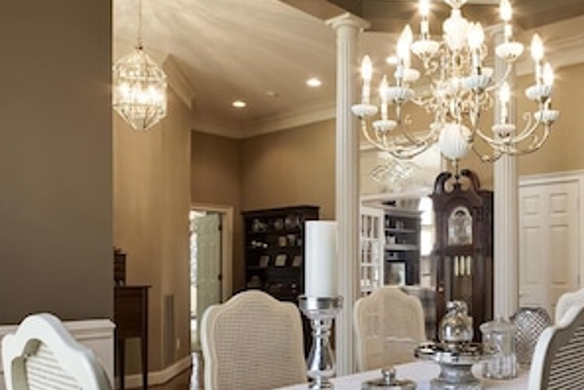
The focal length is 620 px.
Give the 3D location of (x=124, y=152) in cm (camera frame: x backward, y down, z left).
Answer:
(-628, -37, 154)

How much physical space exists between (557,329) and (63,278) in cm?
230

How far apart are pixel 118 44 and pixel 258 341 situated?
4.46 metres

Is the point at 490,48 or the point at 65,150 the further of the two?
the point at 490,48

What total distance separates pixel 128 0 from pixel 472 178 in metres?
3.14

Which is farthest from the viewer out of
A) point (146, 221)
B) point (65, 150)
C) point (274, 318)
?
point (146, 221)

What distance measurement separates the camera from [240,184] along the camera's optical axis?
9.13m

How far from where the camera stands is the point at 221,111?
8522mm

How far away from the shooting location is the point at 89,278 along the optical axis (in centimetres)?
297

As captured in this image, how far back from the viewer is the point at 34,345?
3.86 ft

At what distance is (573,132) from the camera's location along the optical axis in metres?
5.47

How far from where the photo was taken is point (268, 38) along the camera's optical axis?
5.87 metres

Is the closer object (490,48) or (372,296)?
(372,296)

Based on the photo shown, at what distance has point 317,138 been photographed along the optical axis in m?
8.01

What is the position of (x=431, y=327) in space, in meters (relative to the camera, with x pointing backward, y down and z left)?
(-6.08, 1.36, -1.43)

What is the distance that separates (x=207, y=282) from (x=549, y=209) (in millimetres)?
5097

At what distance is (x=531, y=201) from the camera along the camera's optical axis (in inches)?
226

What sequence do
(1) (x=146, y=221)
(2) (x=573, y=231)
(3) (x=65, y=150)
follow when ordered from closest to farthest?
(3) (x=65, y=150), (2) (x=573, y=231), (1) (x=146, y=221)

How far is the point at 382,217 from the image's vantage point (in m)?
7.19

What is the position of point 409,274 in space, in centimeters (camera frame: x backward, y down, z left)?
(-715, 95, -141)

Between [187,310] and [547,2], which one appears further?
[187,310]

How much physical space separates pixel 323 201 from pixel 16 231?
5275 millimetres

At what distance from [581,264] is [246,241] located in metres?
4.78
